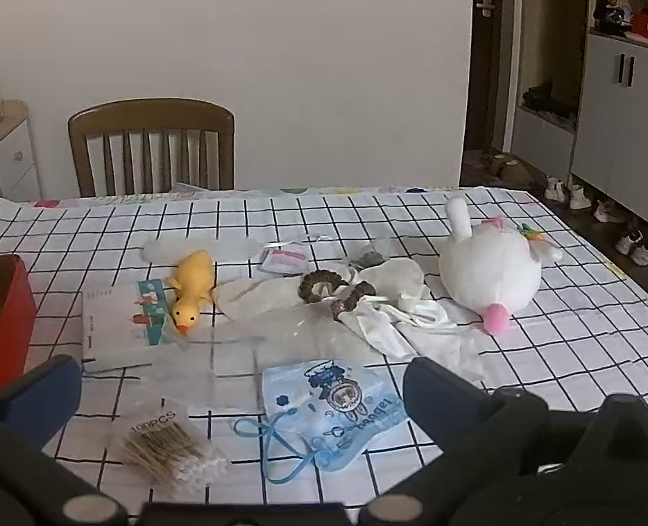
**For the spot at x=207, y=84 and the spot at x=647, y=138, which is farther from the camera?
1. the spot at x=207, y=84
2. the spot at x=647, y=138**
2

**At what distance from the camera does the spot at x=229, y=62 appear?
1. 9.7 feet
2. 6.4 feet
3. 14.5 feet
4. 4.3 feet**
4

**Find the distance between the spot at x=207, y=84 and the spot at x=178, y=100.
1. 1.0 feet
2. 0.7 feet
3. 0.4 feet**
3

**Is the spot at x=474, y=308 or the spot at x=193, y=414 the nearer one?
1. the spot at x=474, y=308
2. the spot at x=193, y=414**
2

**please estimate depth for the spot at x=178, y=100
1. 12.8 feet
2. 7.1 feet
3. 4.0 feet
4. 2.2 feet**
3

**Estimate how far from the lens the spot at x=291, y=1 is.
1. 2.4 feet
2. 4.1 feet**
2

